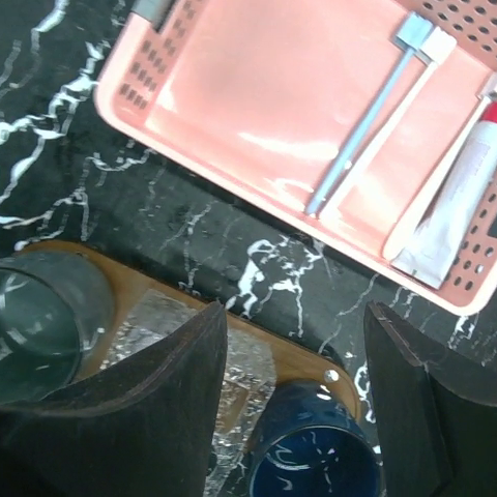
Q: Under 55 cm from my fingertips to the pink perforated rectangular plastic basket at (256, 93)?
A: Yes.
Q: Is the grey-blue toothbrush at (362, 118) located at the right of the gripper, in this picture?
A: Yes.
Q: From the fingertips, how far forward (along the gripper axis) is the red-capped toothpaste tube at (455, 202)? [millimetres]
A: 184 mm.
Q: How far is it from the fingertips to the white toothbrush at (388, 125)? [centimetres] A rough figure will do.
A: It's 27 cm.
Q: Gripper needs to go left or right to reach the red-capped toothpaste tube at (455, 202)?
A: Right.
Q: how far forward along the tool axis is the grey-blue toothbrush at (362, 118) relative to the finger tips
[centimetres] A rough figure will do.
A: 24 cm in the pointing direction.
